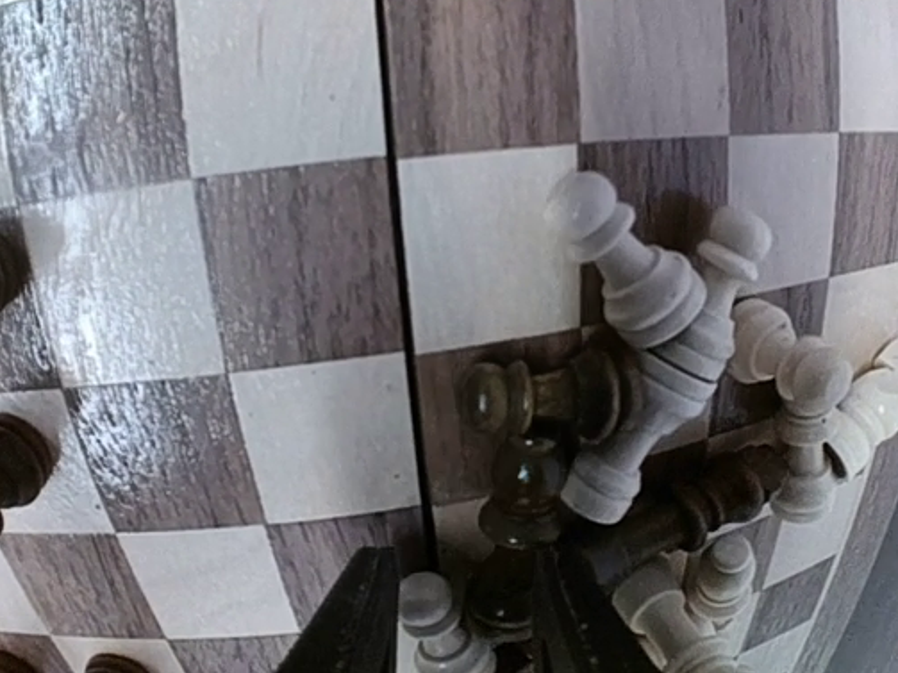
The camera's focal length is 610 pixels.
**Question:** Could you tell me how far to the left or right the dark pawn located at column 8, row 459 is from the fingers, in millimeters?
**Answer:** The side offset from the fingertips to the dark pawn located at column 8, row 459 works out to 75 mm to the left.

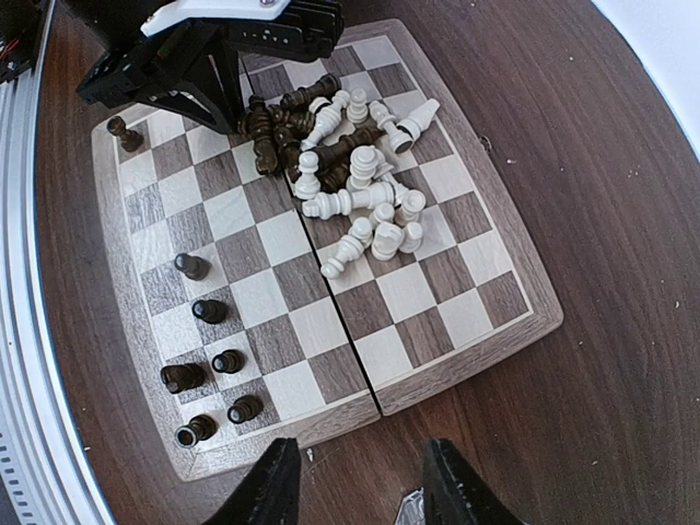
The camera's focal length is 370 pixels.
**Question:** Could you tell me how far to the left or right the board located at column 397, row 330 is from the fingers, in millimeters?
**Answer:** The side offset from the fingertips to the board located at column 397, row 330 works out to 24 mm to the right.

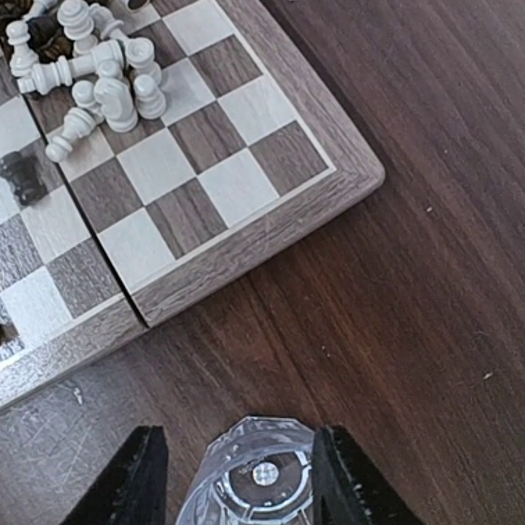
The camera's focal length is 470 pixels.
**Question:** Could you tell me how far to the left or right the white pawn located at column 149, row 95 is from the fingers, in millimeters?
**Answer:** The side offset from the fingertips to the white pawn located at column 149, row 95 works out to 41 mm to the left.

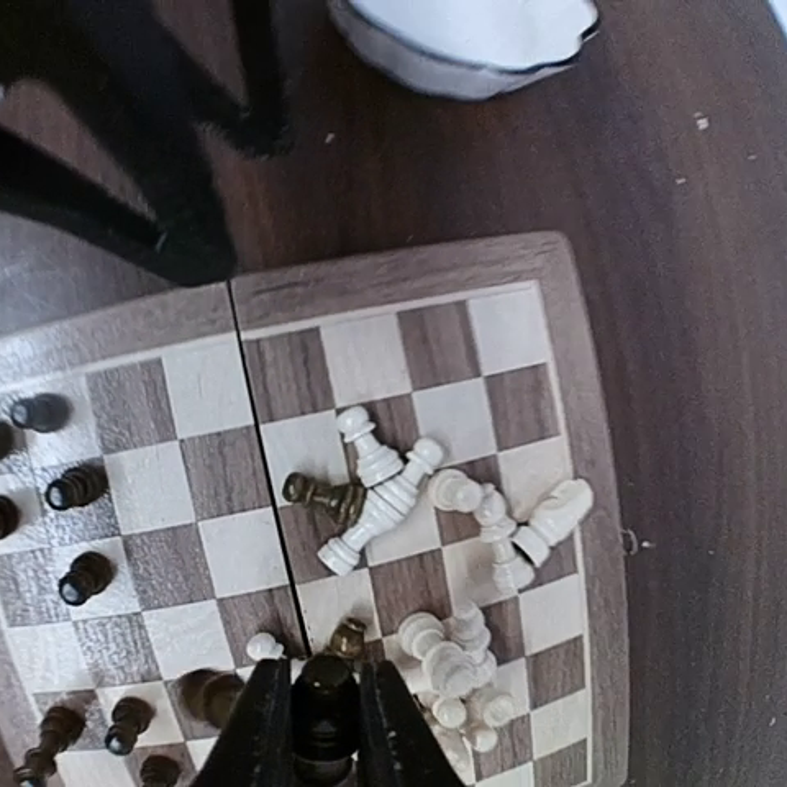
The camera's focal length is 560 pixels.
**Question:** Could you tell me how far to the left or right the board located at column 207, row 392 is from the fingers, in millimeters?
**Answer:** The side offset from the fingertips to the board located at column 207, row 392 works out to 41 mm to the left.

